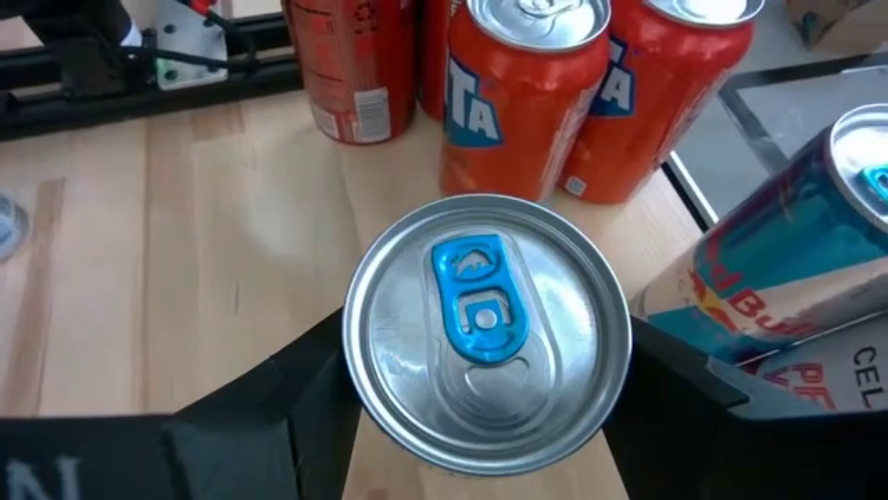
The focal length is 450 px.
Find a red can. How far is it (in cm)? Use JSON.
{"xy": [354, 70], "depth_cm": 22.5}
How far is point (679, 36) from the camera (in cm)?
16.9
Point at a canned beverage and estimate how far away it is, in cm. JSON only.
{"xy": [486, 327], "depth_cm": 8.0}
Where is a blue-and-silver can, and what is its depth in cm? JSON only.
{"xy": [777, 279], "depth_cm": 14.5}
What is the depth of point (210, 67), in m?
0.340
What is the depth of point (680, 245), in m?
0.261
